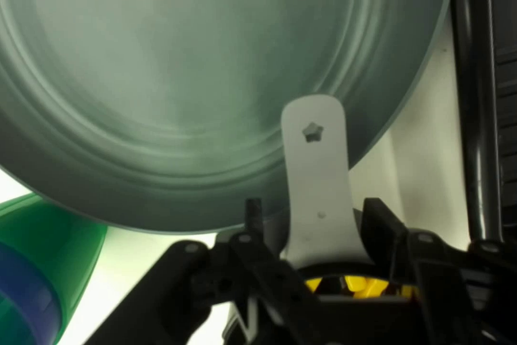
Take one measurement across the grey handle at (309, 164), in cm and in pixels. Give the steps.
Actual size ≈ 6.9 cm
Endpoints: (298, 98), (327, 262)
Apparent size = √((327 - 298)² + (262 - 98)²) = 167 px
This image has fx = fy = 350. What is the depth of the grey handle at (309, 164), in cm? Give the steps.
Distance = focal length × actual size / apparent size = 350 × 6.9 / 167 = 14.5 cm
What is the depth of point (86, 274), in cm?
19.2
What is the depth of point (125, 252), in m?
0.248
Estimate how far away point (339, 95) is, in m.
0.185
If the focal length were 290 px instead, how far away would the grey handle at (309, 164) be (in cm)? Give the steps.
Distance = focal length × actual size / apparent size = 290 × 6.9 / 167 = 12.0 cm
